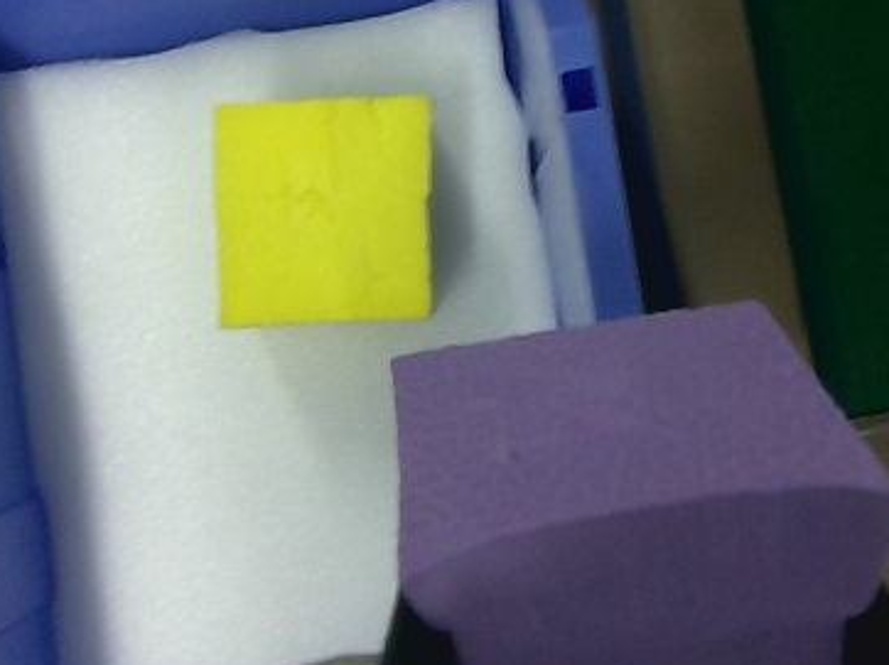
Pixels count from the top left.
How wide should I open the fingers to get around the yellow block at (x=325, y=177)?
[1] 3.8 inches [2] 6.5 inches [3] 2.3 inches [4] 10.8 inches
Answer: 3
